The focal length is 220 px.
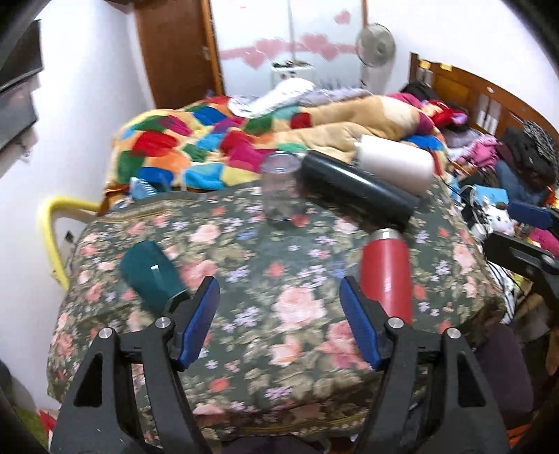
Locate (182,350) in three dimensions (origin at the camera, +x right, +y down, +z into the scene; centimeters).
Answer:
(-3.5, 4.4, 6.1)

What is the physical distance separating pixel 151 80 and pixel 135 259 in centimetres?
278.9

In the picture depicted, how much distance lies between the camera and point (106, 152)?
1.257m

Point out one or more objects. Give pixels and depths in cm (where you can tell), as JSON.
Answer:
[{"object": "floral-covered table", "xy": [245, 265], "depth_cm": 27.5}, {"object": "teal cup", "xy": [152, 276], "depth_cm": 20.8}, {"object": "clear cup", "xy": [280, 192]}, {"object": "white tumbler", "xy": [395, 164], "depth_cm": 29.0}, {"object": "black tumbler", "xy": [356, 190], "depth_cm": 27.7}, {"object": "yellow bar", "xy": [46, 231]}]

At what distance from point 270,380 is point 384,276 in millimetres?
159

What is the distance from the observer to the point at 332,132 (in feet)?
2.058

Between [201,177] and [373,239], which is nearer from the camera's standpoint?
[373,239]

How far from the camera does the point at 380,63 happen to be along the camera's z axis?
1266 mm

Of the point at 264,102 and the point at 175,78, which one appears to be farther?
the point at 175,78

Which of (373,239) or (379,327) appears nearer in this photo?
(379,327)

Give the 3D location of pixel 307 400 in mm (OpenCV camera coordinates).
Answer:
(29, 181, 166)

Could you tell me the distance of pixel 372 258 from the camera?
0.212 m

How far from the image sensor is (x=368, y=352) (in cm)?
6.7

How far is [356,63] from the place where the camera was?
1.639 meters

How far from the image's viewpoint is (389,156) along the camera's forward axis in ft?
0.956

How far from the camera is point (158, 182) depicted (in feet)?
1.704

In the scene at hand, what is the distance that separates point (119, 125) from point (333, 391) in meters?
2.311

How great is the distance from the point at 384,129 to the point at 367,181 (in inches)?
18.78
